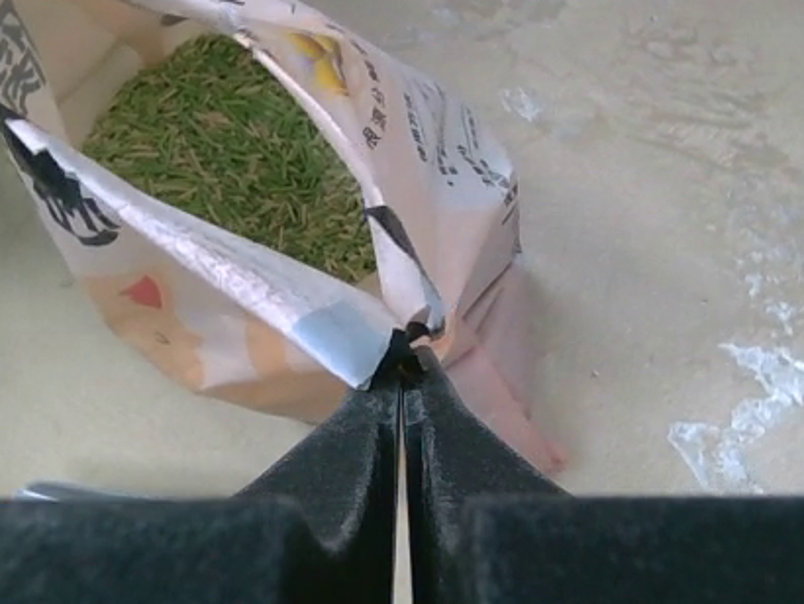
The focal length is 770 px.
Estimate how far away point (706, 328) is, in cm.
29.2
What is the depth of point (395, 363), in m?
0.130
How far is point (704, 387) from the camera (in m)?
0.284
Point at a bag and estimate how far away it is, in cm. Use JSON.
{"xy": [77, 2], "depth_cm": 20.6}
